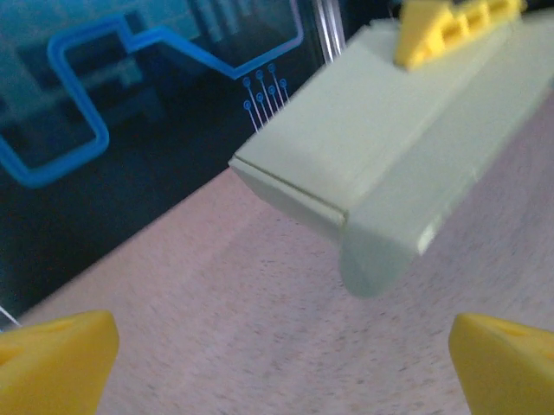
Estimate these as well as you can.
Estimate depth: the paper box at (372, 147). Give it in cm. Round it. Return JSON.
Answer:
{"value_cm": 17}
I wonder if the spot at pixel (156, 92) is further away from the camera than the spot at pixel (338, 132). Return JSON.
Answer:
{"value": true}
What's the depth to the spot at pixel (245, 55) in cm? Round it. Return JSON.
Answer:
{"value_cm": 64}
Give me the range from the camera to the spot at pixel (428, 47). Give it in cm. Round it. Return JSON.
Answer:
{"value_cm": 19}
What's the depth of the spot at pixel (137, 256) in this frame in cm? Round it. Return JSON.
Answer:
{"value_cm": 50}
Is the spot at pixel (33, 372) at less than 10 cm from the camera? Return JSON.
Answer:
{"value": true}
